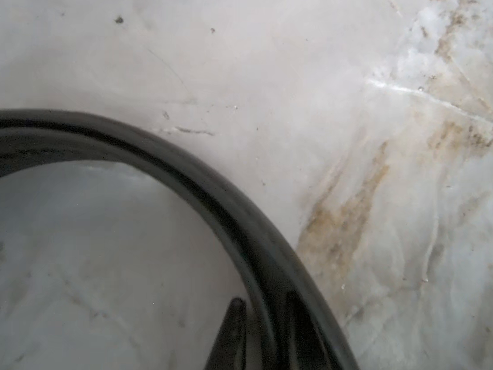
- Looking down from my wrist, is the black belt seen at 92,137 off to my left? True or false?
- True.
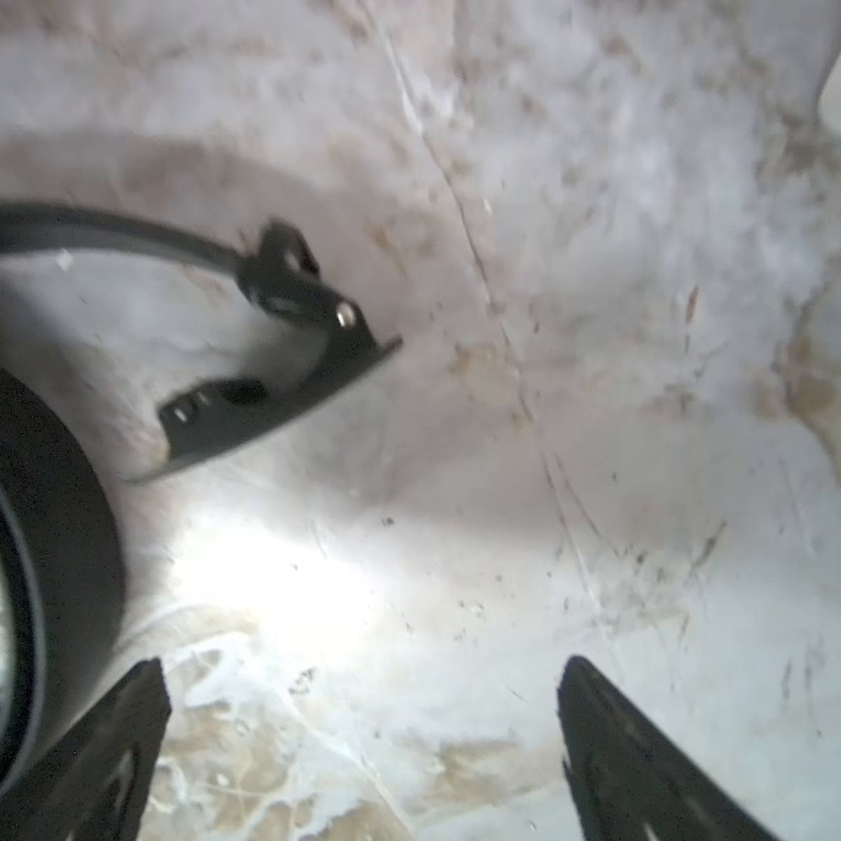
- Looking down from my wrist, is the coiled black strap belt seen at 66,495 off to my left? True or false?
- True.
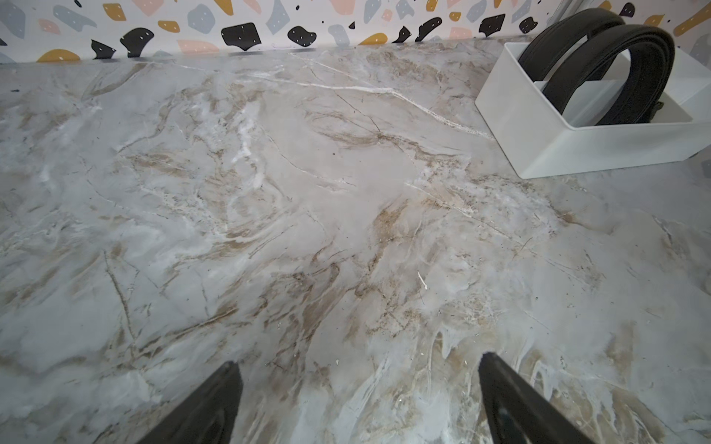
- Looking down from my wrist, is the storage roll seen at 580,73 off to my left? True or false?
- False.
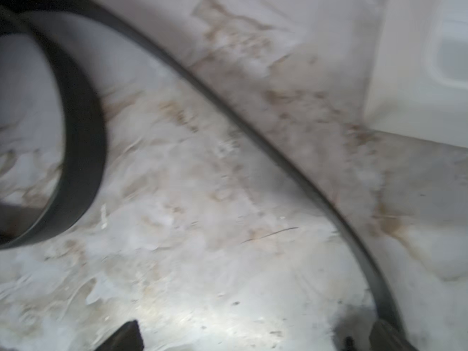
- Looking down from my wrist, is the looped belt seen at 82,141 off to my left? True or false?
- True.
